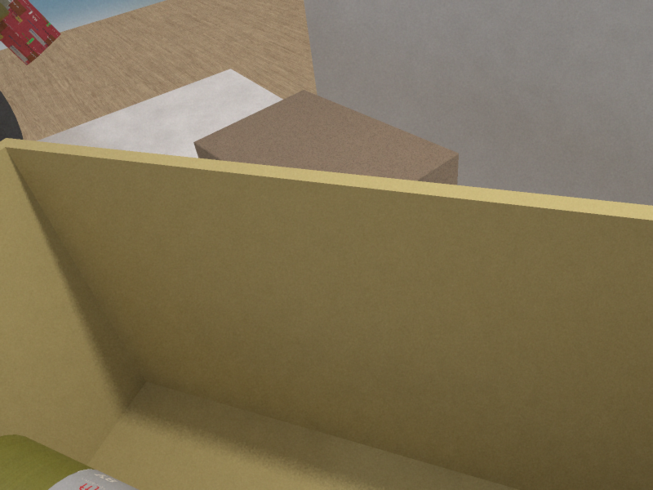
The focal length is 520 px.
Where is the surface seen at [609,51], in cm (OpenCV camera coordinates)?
(28.4, -19.4, 52.2)

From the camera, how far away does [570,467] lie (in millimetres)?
287

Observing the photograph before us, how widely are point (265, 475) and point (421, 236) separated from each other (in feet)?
0.73

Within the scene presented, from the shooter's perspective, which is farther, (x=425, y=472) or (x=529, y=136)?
(x=529, y=136)

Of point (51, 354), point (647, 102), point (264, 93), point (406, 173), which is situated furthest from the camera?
point (264, 93)

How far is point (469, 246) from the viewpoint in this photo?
21.0 cm

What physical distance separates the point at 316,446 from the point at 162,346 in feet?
0.42

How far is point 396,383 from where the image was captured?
0.29m

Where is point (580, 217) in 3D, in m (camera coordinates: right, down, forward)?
(0.090, -0.010, 0.184)

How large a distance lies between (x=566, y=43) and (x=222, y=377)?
490 mm

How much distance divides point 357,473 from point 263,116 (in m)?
0.37

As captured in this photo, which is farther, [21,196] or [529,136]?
[529,136]

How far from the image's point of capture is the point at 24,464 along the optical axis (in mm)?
208

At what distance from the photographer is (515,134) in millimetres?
672

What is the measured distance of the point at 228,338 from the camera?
32.7 centimetres

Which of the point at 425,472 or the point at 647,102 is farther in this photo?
the point at 647,102

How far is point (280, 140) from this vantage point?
20.46 inches

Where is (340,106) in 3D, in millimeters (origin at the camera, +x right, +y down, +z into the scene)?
(15, -148, 558)

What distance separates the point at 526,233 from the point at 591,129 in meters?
0.46

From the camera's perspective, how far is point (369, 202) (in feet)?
0.70

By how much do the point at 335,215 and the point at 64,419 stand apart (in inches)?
9.82

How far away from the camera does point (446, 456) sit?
12.92 inches

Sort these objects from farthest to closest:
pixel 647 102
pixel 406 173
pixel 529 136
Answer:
pixel 529 136 → pixel 647 102 → pixel 406 173
